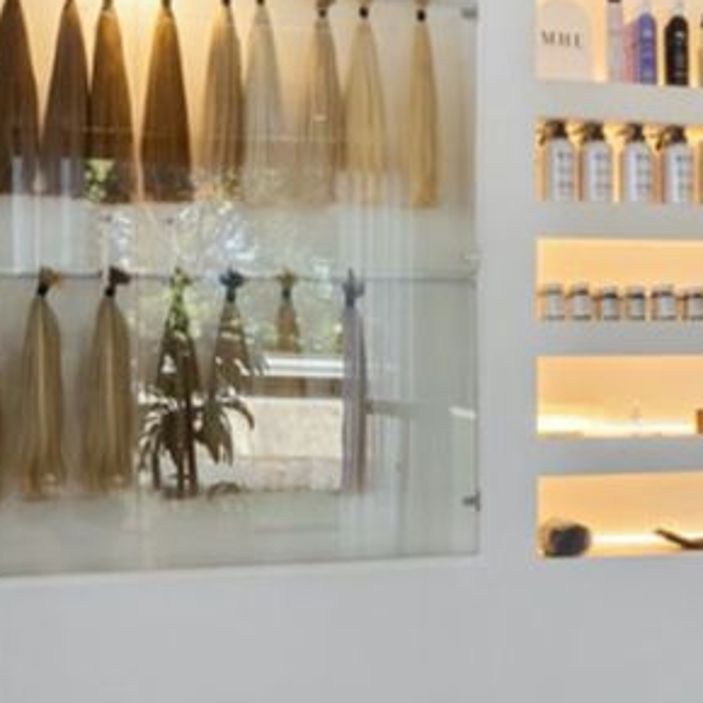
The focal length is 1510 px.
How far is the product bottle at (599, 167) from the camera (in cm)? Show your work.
Edge pixels: (596, 121), (595, 203)
True span ~ 22.1 cm
Span in the image = sqrt((596 - 595)**2 + (203 - 121)**2) = 82 px
Depth = focal length * true span / span in the image = 1510 * 22.1 / 82 = 407.0 cm
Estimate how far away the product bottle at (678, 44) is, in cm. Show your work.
Edge pixels: (677, 11), (676, 87)
True span ~ 21.2 cm
Span in the image = sqrt((677 - 676)**2 + (87 - 11)**2) = 76 px
Depth = focal length * true span / span in the image = 1510 * 21.2 / 76 = 421.2 cm
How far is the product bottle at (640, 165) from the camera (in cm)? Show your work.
Edge pixels: (638, 124), (637, 205)
True span ~ 22.1 cm
Span in the image = sqrt((638 - 637)**2 + (205 - 124)**2) = 81 px
Depth = focal length * true span / span in the image = 1510 * 22.1 / 81 = 412.0 cm
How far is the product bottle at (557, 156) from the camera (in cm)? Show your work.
Edge pixels: (557, 120), (560, 203)
True span ~ 22.2 cm
Span in the image = sqrt((560 - 557)**2 + (203 - 120)**2) = 83 px
Depth = focal length * true span / span in the image = 1510 * 22.2 / 83 = 403.9 cm
